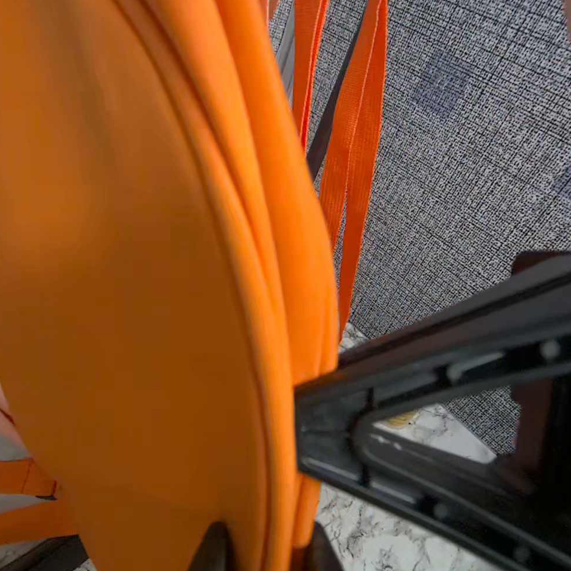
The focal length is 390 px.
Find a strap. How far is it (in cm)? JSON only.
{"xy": [356, 139], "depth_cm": 32.3}
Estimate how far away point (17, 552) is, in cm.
29.4
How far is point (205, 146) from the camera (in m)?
0.07
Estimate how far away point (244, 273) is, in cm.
6.8
